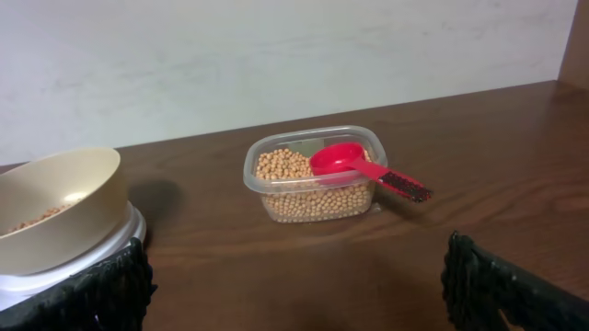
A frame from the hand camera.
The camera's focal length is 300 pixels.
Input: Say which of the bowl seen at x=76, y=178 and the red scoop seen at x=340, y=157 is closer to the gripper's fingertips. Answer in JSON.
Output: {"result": "red scoop"}
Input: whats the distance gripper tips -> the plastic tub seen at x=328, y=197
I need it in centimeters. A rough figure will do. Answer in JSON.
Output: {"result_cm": 23}
